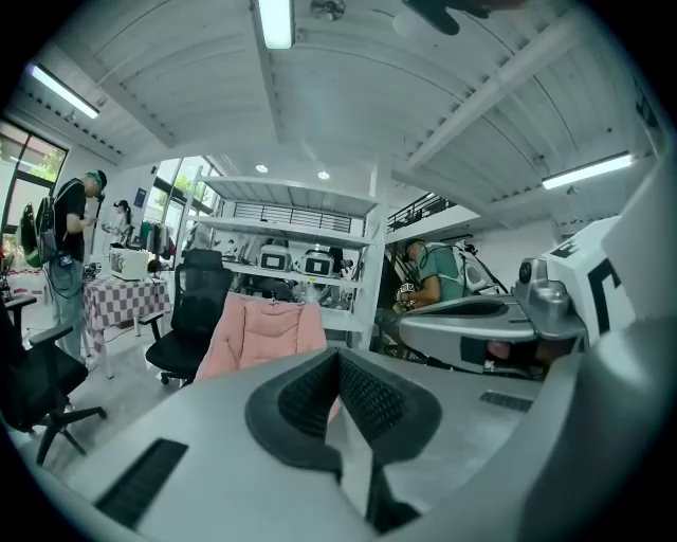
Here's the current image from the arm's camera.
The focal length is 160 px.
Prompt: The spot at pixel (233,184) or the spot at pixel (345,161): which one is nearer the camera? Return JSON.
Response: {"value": "spot at pixel (233,184)"}

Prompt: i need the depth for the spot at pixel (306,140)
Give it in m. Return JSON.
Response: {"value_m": 1.79}

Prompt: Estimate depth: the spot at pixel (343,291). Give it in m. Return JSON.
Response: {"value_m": 4.52}

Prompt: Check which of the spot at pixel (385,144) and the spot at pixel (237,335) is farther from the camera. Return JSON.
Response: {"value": "spot at pixel (385,144)"}

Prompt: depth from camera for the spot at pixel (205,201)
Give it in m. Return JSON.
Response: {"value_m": 4.22}

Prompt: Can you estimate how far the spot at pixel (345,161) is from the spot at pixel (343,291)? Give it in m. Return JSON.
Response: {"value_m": 3.31}

